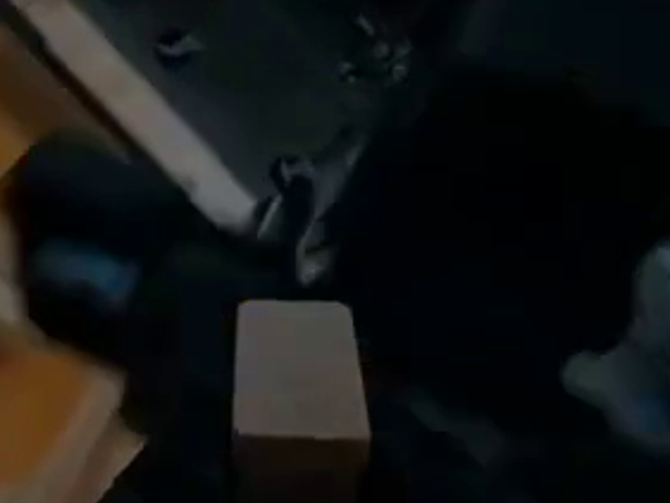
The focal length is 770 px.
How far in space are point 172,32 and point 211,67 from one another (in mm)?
181

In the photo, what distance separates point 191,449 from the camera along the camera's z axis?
8.1 cm

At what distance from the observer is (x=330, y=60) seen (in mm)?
3254

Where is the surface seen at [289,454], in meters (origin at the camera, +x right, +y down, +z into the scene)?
(-0.005, 0.022, 0.084)

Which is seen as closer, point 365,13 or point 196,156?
point 196,156

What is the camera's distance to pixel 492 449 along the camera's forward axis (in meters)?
0.155

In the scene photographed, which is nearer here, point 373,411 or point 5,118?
point 373,411

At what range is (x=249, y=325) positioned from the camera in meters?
0.101

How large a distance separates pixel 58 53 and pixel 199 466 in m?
0.607

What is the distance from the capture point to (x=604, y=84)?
4.70 inches

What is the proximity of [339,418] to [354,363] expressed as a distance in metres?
0.011

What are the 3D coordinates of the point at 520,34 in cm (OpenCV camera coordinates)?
(2.7, -3.2, 12.2)

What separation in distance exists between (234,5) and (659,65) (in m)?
3.100

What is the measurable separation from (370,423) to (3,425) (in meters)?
0.370

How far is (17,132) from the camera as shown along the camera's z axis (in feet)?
1.729

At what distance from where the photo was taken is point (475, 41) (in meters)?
0.121

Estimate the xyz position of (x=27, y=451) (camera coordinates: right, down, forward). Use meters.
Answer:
(-0.171, 0.111, 0.405)

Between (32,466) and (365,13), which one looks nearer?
(32,466)

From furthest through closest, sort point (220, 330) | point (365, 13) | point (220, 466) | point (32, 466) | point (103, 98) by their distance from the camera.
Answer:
1. point (365, 13)
2. point (103, 98)
3. point (32, 466)
4. point (220, 330)
5. point (220, 466)

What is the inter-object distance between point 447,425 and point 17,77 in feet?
1.503

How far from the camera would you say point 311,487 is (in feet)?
0.280

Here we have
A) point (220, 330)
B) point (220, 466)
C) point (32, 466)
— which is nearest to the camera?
point (220, 466)

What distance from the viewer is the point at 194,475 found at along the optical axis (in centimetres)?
7.4
